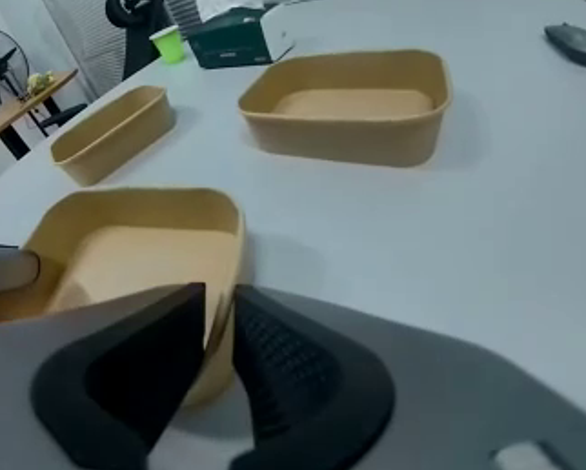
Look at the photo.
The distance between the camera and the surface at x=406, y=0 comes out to 42 cm.
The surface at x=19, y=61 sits 123 cm from the camera.
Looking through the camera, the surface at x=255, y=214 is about 20 cm away.
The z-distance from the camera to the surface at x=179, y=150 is 26 cm.
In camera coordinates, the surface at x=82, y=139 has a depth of 29 cm.
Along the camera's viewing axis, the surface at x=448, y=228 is 16 cm out.
